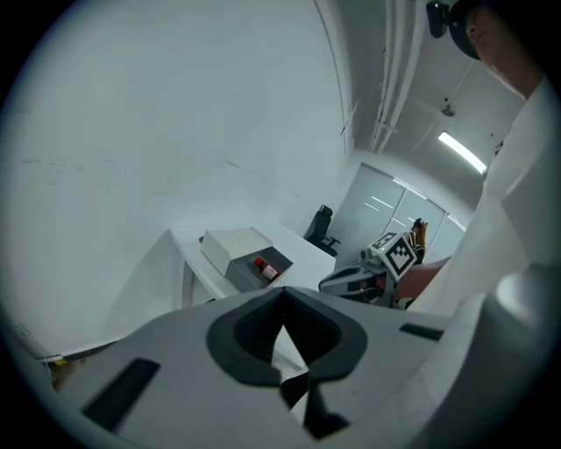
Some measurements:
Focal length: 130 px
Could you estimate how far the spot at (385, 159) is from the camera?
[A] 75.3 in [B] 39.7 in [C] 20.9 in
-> A
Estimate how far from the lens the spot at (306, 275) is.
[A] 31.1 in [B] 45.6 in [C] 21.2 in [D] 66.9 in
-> C
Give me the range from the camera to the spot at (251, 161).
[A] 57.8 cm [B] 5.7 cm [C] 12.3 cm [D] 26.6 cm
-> A
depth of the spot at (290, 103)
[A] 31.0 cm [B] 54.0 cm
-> B
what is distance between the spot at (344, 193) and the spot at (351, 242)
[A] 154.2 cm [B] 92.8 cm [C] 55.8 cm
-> B
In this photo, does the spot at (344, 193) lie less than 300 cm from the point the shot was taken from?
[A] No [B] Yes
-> B
